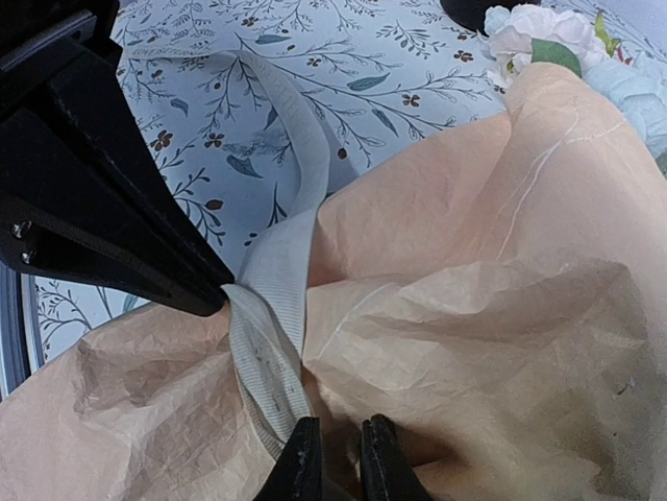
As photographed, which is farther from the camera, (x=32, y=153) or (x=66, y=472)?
(x=66, y=472)

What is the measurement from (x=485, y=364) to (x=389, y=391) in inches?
0.97

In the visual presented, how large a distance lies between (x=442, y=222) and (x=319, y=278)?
0.05 meters

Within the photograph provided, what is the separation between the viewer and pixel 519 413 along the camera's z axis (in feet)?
0.21

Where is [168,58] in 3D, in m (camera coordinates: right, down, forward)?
(-0.162, -0.183, 0.284)

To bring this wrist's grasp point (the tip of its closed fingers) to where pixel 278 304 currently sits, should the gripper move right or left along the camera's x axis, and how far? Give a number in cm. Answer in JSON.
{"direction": "left", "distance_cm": 1.8}

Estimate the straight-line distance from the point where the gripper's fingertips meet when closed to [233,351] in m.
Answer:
0.04

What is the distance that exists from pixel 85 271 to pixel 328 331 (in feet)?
0.26

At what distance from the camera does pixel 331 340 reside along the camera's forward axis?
0.09 metres

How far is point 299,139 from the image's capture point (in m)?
0.22

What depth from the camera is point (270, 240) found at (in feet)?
0.39

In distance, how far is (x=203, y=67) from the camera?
27.0cm

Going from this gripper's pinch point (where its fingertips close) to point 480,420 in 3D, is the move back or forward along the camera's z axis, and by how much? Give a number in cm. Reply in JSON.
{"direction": "back", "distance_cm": 2.1}

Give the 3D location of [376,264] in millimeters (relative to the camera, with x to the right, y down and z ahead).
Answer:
(14, 6, 121)

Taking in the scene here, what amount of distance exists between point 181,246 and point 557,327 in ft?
0.31

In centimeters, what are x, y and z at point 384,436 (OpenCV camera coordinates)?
(1.1, 4.5, 7.5)

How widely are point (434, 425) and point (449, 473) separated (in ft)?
0.05

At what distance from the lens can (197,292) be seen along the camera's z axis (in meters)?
0.10

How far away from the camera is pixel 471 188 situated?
5.11 inches

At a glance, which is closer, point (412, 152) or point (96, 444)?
point (96, 444)

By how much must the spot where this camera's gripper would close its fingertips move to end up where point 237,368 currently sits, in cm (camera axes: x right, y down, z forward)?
(-2.9, -1.9, -0.1)

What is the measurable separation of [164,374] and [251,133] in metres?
0.17

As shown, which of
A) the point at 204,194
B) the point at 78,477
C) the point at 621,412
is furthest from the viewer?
the point at 204,194

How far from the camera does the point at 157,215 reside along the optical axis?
8.4cm

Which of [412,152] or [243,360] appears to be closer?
[243,360]

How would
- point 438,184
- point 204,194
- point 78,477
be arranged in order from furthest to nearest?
point 204,194
point 438,184
point 78,477

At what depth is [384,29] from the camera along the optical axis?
0.27m
